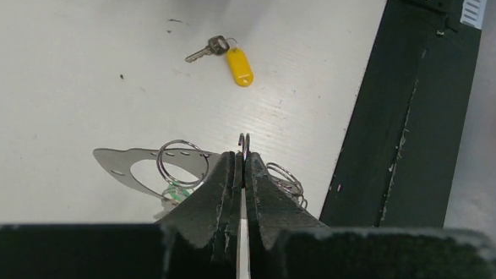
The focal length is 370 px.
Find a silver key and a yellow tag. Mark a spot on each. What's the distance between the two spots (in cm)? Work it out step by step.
Silver key: at (217, 48), depth ≈ 43.0 cm
Yellow tag: at (242, 72), depth ≈ 41.8 cm
Gap across the image ≈ 4.1 cm
Depth gap = 43.0 - 41.8 = 1.2 cm
Straight-line distance = √(gap across the image² + depth gap²) = √(4.1² + 1.2²) = 4.3 cm
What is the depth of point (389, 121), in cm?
42.2
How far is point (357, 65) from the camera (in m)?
0.441
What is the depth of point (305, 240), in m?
0.033
